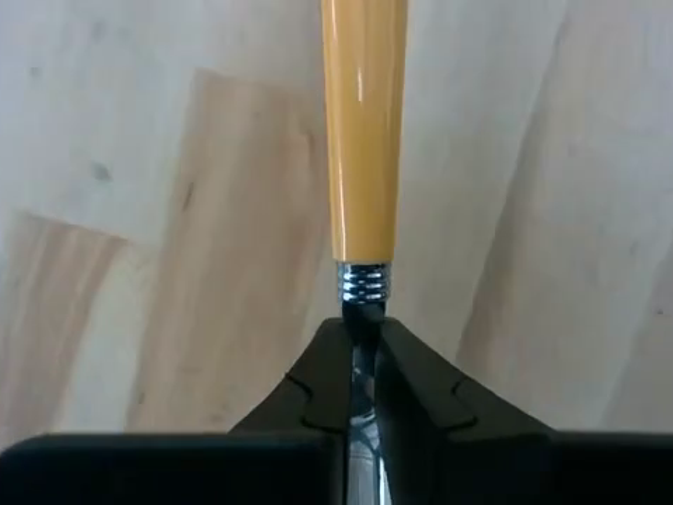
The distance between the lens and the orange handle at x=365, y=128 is 9.1cm.
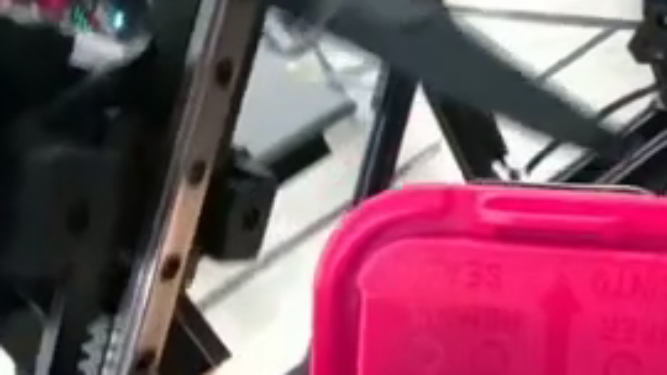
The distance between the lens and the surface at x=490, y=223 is 7.2cm.
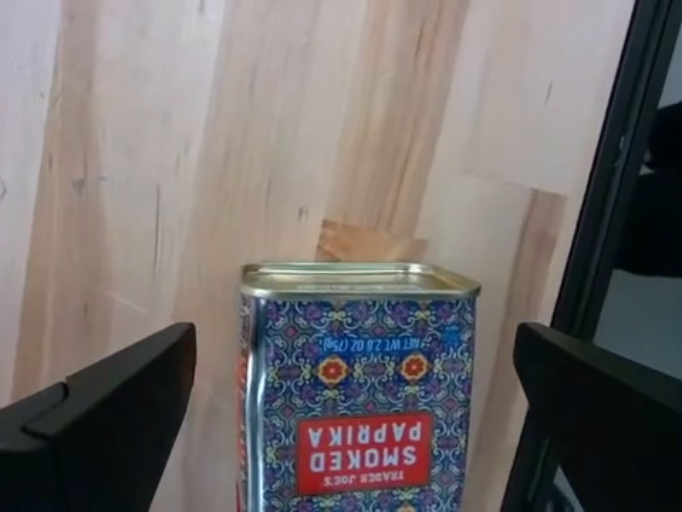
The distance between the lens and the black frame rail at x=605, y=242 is 18.5cm.
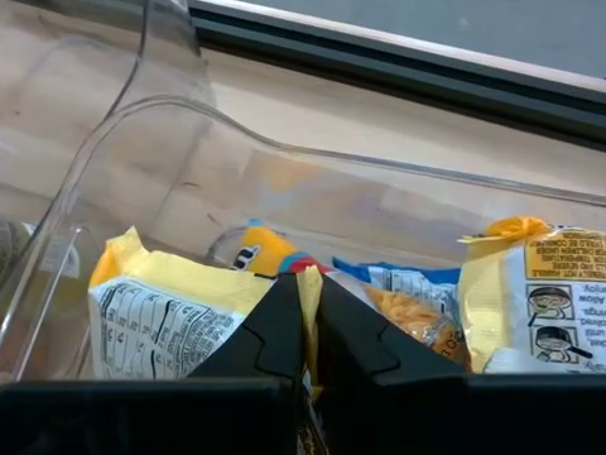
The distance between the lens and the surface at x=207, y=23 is 25.7cm.
